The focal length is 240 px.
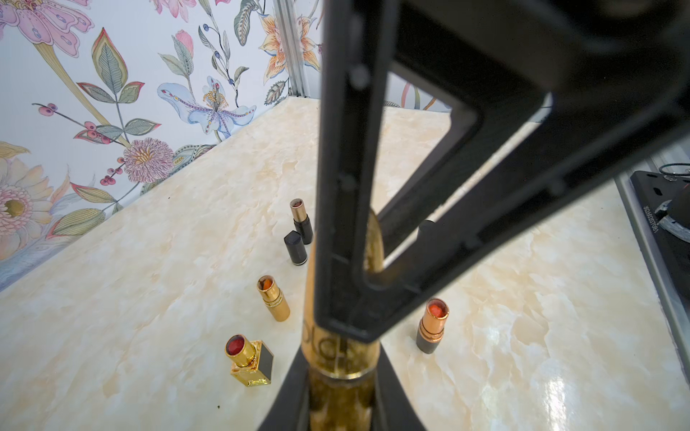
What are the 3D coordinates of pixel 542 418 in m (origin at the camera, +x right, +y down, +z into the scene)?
(0.156, 0.153, 0.188)

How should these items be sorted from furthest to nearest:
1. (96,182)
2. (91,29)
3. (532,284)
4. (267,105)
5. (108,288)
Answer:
(267,105) > (96,182) > (91,29) > (108,288) > (532,284)

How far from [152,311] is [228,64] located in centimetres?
52.3

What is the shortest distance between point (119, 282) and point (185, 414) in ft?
0.666

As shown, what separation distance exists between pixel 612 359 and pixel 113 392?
454 mm

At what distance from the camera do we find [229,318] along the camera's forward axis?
269mm

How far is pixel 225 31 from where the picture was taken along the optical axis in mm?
550

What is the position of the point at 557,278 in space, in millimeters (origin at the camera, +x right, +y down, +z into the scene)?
(234, 70, 262)

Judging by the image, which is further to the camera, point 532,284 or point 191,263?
point 191,263

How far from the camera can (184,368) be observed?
0.238 m

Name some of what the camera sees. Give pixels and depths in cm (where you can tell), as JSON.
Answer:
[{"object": "black cap", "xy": [295, 248], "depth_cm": 29.2}, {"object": "open lipsticks", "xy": [274, 298], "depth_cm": 23.5}, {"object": "lipstick", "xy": [335, 354]}]

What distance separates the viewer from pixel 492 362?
216mm

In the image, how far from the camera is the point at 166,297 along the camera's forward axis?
0.968 feet

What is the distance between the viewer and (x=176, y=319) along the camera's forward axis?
0.274 m

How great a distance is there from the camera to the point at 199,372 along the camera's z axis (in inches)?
9.22

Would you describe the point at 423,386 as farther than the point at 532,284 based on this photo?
No

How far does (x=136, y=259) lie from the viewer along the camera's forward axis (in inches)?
13.48

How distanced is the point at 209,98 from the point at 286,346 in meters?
0.540
